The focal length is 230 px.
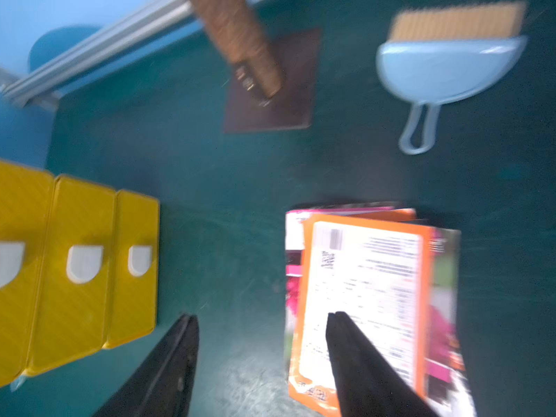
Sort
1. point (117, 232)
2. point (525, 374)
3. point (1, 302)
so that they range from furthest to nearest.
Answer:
1. point (117, 232)
2. point (525, 374)
3. point (1, 302)

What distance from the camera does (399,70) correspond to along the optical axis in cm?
27.7

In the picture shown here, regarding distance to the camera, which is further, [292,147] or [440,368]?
[292,147]

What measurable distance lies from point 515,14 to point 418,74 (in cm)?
9.3

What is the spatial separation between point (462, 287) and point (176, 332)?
251 millimetres

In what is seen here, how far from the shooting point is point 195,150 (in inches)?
14.89

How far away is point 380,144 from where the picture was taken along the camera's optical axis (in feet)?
0.907

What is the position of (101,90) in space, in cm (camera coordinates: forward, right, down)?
(53.1, -44.1, -27.5)

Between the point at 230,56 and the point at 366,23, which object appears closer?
the point at 230,56

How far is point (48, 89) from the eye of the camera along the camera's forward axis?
52.9 cm

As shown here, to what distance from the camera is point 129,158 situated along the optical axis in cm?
44.0

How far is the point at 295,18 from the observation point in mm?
350

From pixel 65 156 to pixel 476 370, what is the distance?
0.817 m

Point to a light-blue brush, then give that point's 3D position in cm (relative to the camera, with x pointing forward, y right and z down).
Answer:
[446, 68], at (26.0, 17.6, -13.8)

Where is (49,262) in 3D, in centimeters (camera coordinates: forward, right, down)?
(21.7, -23.3, 5.1)

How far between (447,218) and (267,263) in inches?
7.60

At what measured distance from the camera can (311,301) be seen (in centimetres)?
24.4

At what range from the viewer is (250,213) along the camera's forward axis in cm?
32.0
